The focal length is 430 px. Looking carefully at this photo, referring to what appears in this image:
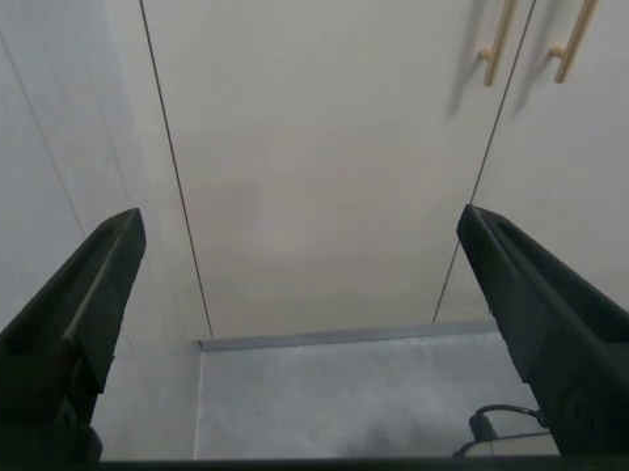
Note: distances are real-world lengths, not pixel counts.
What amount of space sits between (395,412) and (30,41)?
0.751m

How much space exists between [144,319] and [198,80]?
27.1 centimetres

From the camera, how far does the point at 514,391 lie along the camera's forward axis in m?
0.803

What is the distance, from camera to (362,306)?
742mm

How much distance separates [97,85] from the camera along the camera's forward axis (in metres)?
0.338

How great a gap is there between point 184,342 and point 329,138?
392 millimetres

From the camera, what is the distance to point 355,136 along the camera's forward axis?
1.734ft

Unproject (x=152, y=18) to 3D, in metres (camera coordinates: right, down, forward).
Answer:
(-0.157, -0.210, 0.401)

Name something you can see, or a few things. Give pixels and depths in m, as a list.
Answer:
- floor (353, 391): 0.789 m

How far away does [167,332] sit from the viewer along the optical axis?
0.554m

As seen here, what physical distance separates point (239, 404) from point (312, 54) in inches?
23.33

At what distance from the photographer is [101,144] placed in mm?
345

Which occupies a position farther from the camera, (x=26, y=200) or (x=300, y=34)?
(x=300, y=34)

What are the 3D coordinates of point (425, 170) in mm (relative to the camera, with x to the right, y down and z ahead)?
(143, -85, 578)

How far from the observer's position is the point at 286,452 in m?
0.715

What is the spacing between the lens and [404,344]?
2.824 feet

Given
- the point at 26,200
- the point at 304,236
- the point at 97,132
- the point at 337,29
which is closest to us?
the point at 26,200

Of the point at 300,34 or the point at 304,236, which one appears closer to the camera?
the point at 300,34
